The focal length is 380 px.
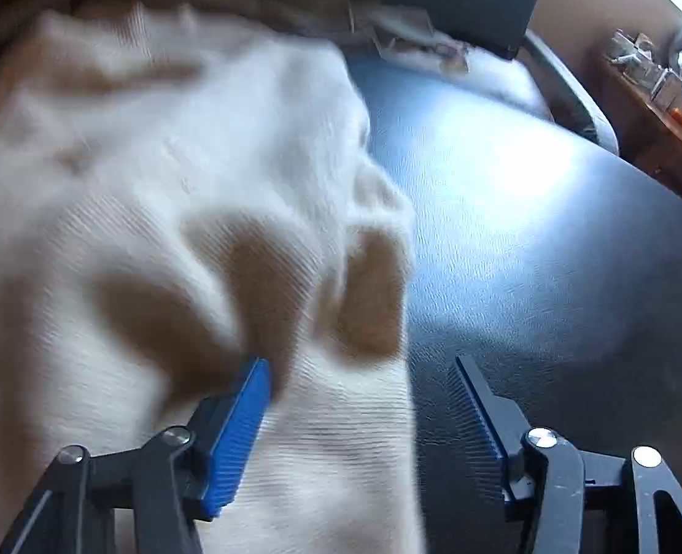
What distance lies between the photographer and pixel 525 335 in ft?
0.694

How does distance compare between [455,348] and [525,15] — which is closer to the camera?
[455,348]

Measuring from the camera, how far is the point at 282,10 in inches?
21.57

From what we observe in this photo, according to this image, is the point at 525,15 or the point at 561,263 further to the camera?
the point at 525,15

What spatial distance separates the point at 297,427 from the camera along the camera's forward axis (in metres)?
0.132

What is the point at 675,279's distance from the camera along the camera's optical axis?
11.30 inches

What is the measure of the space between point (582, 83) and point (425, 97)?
1084mm

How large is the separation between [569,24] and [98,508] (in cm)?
139.2

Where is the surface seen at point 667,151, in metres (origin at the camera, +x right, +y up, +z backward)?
(0.874, 0.326, -0.687)

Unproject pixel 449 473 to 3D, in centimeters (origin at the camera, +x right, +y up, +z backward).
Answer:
(5.1, -9.5, -16.0)

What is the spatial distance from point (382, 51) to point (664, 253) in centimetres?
53.0

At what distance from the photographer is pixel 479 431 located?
8.4 centimetres

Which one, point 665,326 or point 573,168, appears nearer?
point 665,326

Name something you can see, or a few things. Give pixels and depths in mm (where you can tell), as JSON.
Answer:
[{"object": "cream sweater", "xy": [124, 225]}, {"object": "dark table", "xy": [573, 262], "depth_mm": 257}]

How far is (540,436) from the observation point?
71 millimetres

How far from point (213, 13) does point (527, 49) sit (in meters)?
0.718

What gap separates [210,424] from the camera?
3.18 inches

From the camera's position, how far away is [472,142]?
0.313m
